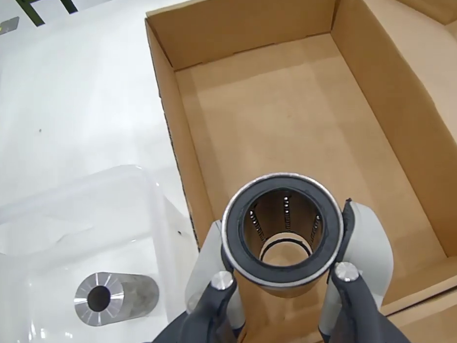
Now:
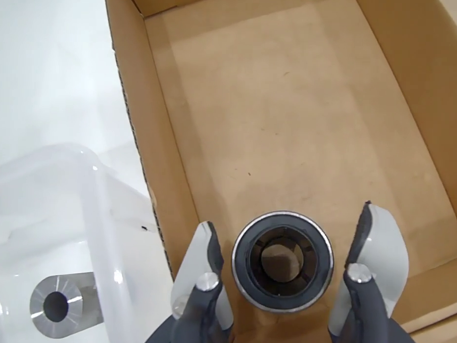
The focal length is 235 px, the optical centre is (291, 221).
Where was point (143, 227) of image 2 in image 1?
[179, 232]
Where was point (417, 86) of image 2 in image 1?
[394, 125]
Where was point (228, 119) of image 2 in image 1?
[242, 151]
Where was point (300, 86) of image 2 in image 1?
[301, 126]
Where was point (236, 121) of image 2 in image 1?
[249, 153]
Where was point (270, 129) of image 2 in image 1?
[277, 159]
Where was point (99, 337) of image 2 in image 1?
[123, 336]
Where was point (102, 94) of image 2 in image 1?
[137, 130]
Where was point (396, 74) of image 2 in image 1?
[377, 115]
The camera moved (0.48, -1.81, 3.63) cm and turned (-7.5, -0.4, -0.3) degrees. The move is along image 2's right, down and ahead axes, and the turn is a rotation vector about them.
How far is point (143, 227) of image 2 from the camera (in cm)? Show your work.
Same point in image 1: (179, 232)
Lens distortion: small
Without the rotation = (179, 232) rotated by (7.5, 0.4, 0.3) degrees = (181, 201)
Disparity in x = 181 - 143 = 38 px
Pixels from centre = 181 - 291 = -110 px
Depth = (focal length · move right - pixels from centre · move ahead) / disparity = (235 · 0.48 - (-110) · 3.63) / 38 = (112.8 - (-399.3)) / 38 = 512.1 / 38 = 13.5 cm
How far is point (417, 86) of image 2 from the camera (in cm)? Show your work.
Same point in image 1: (394, 125)
Lens distortion: too large to triangulate
Estimated depth ≈ 18.2 cm
